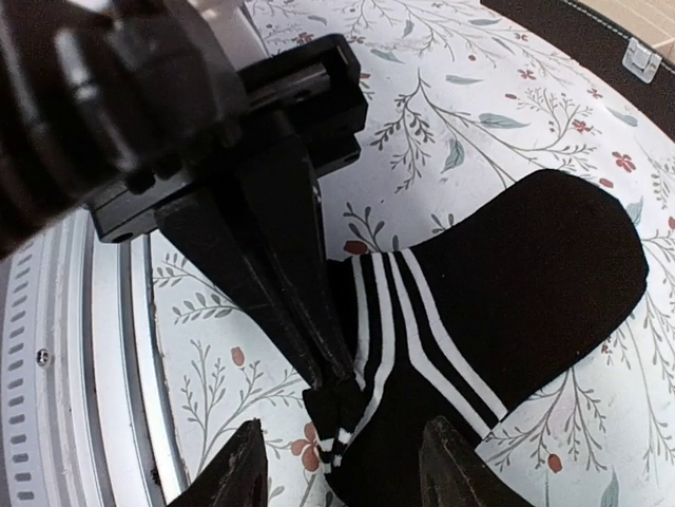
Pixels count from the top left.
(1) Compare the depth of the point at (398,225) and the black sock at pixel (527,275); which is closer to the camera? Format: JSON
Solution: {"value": "black sock at pixel (527,275)"}
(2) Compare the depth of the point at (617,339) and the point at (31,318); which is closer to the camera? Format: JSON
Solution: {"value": "point at (617,339)"}
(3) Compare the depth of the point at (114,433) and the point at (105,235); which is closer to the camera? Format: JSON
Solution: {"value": "point at (105,235)"}
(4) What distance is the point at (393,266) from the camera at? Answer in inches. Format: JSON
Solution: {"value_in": 5.7}
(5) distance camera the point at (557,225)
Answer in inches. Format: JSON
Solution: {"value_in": 5.6}
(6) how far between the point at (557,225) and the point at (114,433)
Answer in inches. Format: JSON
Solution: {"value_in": 8.9}
